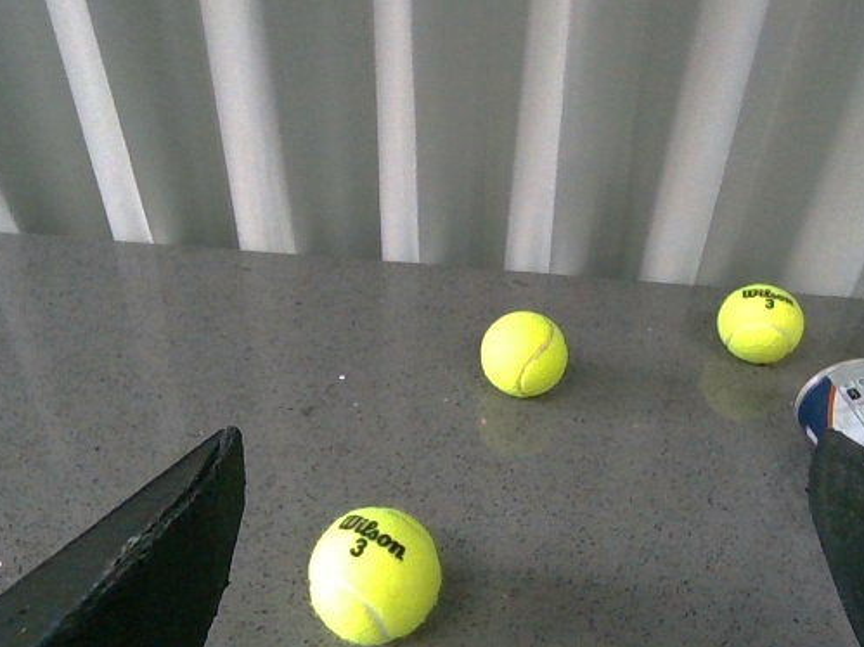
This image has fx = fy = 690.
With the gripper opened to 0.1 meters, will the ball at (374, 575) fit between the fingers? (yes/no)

yes

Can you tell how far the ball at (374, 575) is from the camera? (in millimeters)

330 millimeters

